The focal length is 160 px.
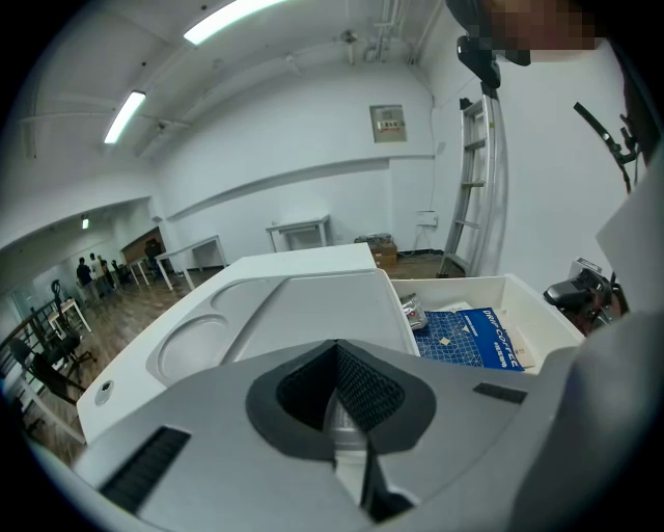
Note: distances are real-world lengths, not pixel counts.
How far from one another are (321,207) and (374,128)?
52.99 inches

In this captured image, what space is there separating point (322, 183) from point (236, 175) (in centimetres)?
142.6

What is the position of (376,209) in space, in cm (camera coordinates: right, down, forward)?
(61.8, -80.2, 222.6)

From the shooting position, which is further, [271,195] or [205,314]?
[271,195]

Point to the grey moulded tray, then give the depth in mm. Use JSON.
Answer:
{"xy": [259, 312], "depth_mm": 161}

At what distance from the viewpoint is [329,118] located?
1681mm

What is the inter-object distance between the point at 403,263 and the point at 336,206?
50.80 inches

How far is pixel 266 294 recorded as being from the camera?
19.1 cm

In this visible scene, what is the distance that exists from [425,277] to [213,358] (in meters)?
2.070

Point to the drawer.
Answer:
(542,309)

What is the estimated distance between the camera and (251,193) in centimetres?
227.8

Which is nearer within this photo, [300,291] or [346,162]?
[300,291]

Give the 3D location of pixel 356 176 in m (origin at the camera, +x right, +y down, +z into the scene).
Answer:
(0.311, -1.241, 2.058)

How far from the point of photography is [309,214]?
2.350 metres

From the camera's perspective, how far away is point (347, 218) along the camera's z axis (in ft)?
7.626

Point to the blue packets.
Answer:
(472,337)

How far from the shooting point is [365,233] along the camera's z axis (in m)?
2.390

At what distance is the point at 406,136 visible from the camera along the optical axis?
166.7 centimetres

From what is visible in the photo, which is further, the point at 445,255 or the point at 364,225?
the point at 364,225

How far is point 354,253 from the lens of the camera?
1.768ft
